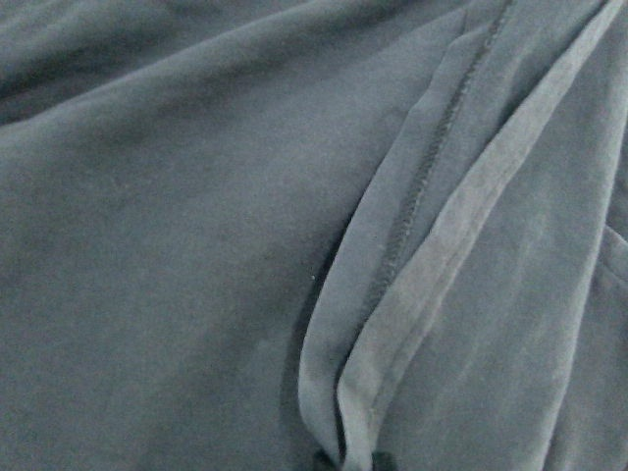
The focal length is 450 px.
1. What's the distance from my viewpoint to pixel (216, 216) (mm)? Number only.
176
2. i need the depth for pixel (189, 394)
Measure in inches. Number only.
6.5
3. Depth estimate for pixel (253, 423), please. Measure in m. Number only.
0.165
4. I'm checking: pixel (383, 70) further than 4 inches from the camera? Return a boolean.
true
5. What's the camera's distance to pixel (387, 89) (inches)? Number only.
7.6
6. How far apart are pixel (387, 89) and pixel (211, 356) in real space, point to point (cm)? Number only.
12.9
